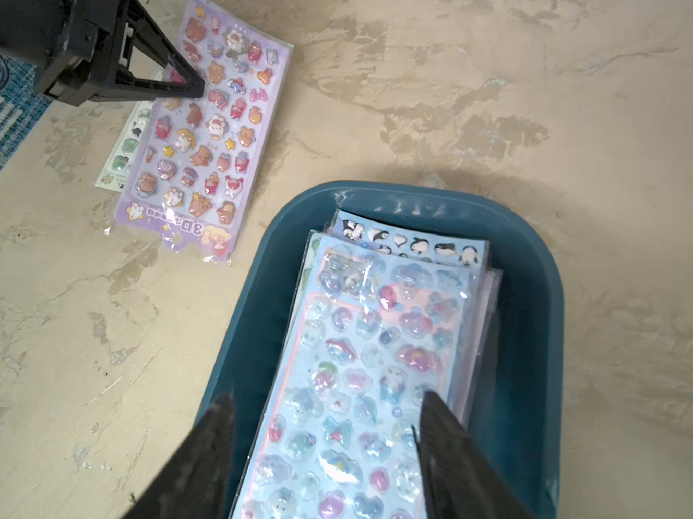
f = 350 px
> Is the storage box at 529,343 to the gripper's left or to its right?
Looks like right.
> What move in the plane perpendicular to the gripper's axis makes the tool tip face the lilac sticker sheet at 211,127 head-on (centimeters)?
You'd go 10.1 centimetres left and 1.9 centimetres up.
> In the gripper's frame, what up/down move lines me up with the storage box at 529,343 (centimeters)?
Move the gripper 5.4 centimetres down.
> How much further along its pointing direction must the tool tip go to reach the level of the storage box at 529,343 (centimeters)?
Still 8.2 centimetres.
